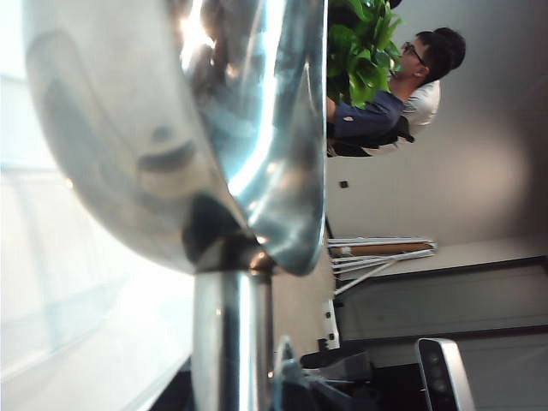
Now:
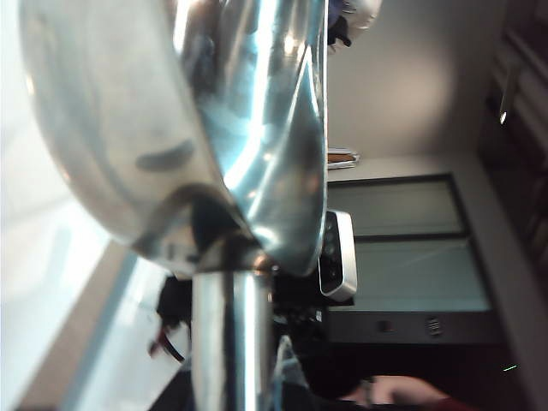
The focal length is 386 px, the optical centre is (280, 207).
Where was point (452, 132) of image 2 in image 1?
[535, 211]
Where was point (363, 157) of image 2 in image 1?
[439, 244]
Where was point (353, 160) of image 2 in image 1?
[430, 248]
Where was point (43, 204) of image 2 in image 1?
[146, 342]
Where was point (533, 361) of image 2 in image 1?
out of view
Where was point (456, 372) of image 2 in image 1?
out of view
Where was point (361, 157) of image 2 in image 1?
[438, 244]
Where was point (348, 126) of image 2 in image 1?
[418, 214]
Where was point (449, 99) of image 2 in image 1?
[525, 178]
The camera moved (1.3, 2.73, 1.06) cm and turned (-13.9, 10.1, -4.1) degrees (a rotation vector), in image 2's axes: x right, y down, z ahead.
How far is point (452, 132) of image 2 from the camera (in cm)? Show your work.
Same point in image 1: (535, 211)
Lens distortion: small
Without the rotation = (535, 211) rotated by (13.9, -10.1, 4.1) degrees = (453, 135)
Shift in y = 135 - 132 = 3 px, too small to triangulate
Estimated depth ≈ 450.7 cm
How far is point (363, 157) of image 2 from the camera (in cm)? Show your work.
Same point in image 1: (439, 244)
Lens distortion: small
Without the rotation = (439, 244) rotated by (13.9, -10.1, 4.1) degrees = (365, 159)
Shift in x = 365 - 363 = 2 px, too small to triangulate
Estimated depth ≈ 498.1 cm
